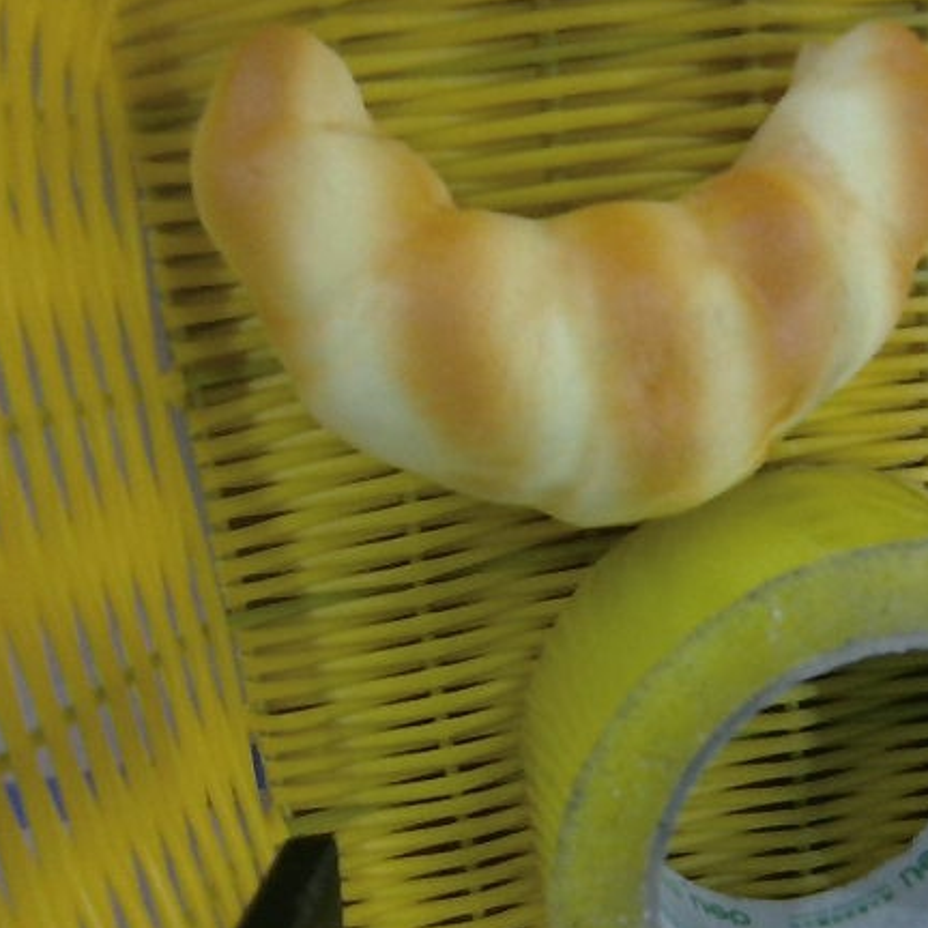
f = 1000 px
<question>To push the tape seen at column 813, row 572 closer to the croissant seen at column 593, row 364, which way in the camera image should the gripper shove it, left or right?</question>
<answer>left</answer>
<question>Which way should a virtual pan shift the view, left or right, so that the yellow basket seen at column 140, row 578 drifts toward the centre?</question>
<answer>left</answer>
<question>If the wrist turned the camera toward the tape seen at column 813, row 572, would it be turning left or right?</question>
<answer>right</answer>
